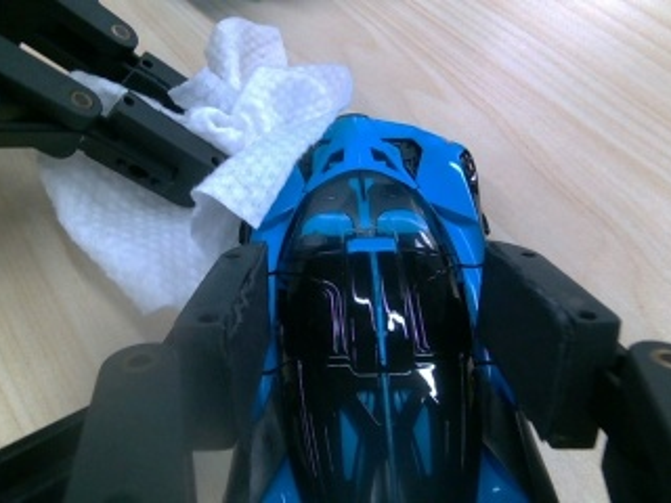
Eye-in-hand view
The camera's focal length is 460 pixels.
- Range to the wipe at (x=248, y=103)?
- roughly 14.1cm
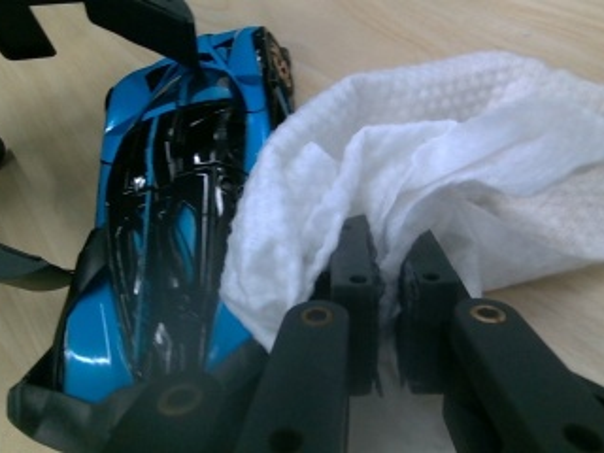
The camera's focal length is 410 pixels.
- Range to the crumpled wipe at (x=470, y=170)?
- roughly 8.1cm
